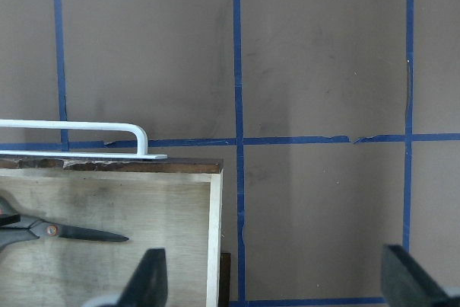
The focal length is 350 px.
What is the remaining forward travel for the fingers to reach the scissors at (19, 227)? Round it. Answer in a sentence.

The forward offset of the scissors at (19, 227) from the gripper's fingertips along the approach axis is 8 inches.

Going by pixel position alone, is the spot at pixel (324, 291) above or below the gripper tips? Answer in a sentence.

In the image, the spot at pixel (324, 291) is below the gripper tips.

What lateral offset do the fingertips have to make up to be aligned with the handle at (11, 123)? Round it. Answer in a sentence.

Relative to the jaws, the side-to-side position of the handle at (11, 123) is 9 inches to the left.

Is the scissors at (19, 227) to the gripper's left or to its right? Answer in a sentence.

Compared with the jaws, the scissors at (19, 227) are off to the left.

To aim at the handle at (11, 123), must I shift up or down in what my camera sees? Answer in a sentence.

In the camera picture, the jaws need to travel toward the handle at (11, 123) by going up.

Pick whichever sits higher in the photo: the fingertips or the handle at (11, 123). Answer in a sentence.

The handle at (11, 123) is higher in the photo.

